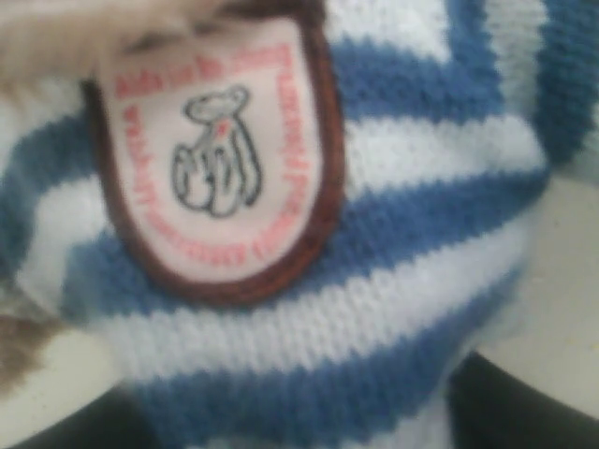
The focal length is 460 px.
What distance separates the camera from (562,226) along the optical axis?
16.8 centimetres

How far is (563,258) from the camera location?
171 millimetres

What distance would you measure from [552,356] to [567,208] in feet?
0.205

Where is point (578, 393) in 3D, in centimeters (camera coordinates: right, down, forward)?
(11.4, 7.7, 18.8)

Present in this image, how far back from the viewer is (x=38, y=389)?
25.6 centimetres

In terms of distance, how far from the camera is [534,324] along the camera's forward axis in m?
0.182

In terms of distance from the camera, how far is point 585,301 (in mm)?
174

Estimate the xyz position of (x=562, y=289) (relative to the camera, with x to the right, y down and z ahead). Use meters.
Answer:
(0.099, 0.032, 0.174)

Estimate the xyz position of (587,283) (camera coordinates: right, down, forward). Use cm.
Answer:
(10.7, 3.0, 17.2)

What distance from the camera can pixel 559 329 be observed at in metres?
0.180

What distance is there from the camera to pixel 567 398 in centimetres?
19.1

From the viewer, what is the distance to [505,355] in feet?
0.624

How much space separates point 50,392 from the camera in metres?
0.255
